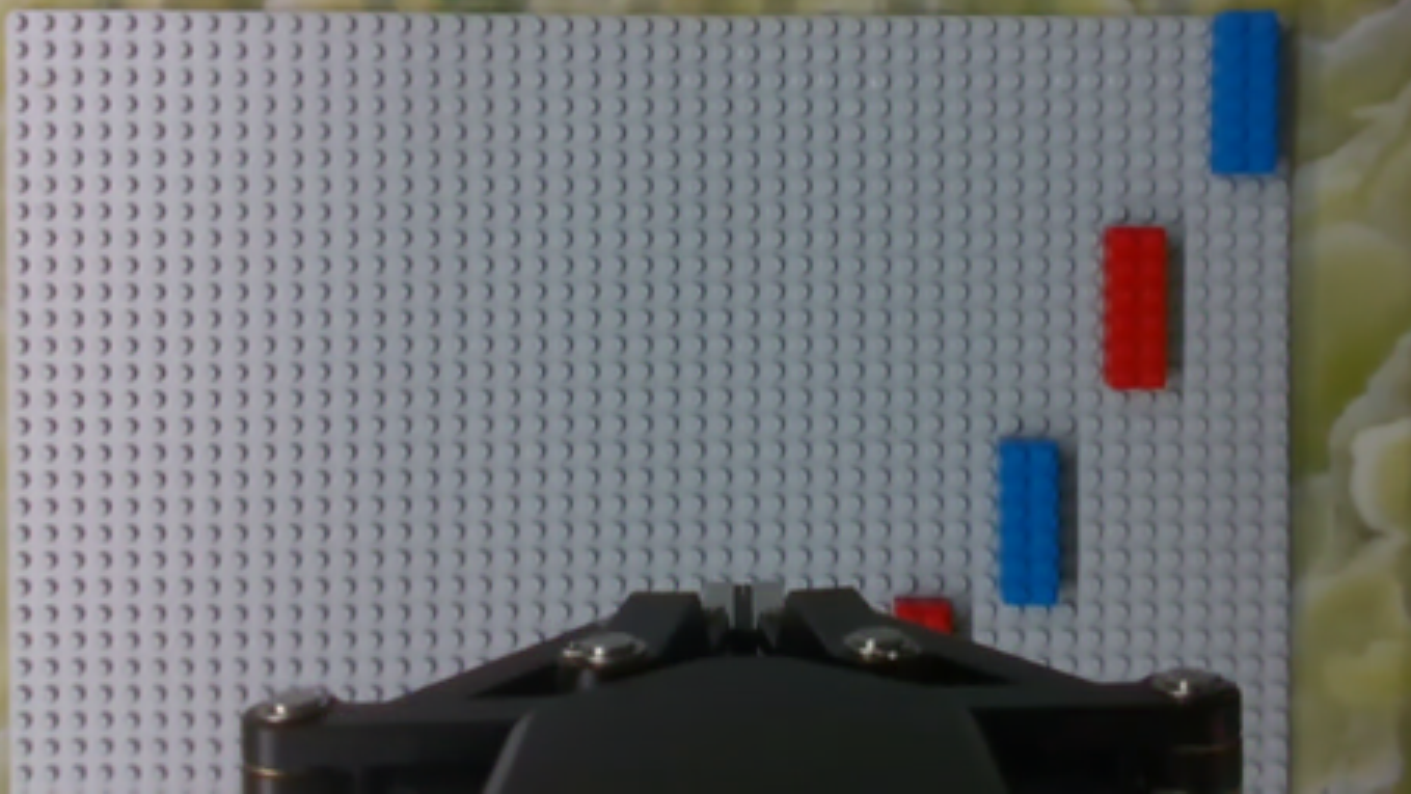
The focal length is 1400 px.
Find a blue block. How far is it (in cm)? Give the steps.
Pixel: (1244, 154)
Edges: (1244, 14), (1244, 172)
Size in pixels = 172 - 14 = 158 px
Actual size ≈ 4.7 cm
Distance from the camera = focal length × actual size / size in pixels = 1400 × 4.7 / 158 = 41.6 cm
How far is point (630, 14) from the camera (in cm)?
42.3
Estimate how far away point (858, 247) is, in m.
0.422
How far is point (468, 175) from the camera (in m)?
0.420
